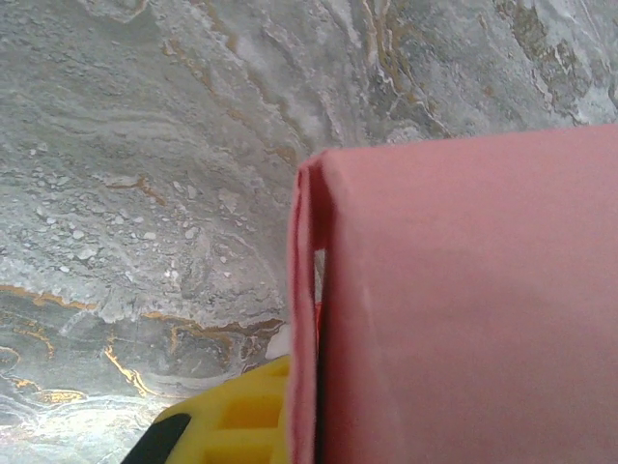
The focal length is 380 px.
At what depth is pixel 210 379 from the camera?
0.170 m

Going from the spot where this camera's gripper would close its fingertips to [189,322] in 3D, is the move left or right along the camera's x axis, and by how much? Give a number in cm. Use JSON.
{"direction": "left", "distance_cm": 5.5}

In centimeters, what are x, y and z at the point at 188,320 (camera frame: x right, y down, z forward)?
(-5.4, 3.8, 16.2)

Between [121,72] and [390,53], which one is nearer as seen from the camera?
[121,72]

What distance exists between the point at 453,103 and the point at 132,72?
0.167 m

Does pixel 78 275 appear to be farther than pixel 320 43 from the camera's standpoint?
No

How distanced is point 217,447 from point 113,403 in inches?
4.80

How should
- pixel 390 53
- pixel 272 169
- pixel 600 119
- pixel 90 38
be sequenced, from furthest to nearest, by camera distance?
pixel 600 119 → pixel 390 53 → pixel 272 169 → pixel 90 38

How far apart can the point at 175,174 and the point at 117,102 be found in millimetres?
33

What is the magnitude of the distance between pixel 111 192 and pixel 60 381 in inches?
2.92

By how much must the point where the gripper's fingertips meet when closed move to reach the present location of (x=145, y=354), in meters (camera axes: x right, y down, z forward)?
(-0.071, 0.015, 0.063)

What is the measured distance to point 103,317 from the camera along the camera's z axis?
0.480ft

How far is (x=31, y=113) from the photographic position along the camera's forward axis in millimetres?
127

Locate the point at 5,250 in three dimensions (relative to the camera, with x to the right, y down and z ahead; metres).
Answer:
(-0.106, 0.006, 0.129)

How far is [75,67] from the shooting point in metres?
0.131

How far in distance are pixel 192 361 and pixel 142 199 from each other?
73 mm

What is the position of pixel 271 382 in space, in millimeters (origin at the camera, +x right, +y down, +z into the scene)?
(-8, 29, 74)

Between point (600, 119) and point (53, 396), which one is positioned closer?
point (53, 396)

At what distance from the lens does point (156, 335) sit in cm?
15.7

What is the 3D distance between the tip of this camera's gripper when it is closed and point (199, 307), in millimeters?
87

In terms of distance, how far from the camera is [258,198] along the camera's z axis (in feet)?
0.557

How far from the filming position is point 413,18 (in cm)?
19.6

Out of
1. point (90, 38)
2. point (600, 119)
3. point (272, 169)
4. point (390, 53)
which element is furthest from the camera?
point (600, 119)

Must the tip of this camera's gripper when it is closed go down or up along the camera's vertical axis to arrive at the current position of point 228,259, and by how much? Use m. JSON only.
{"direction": "up", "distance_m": 0.023}

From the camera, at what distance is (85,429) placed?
0.149 metres

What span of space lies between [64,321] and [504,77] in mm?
266

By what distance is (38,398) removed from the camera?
0.139m
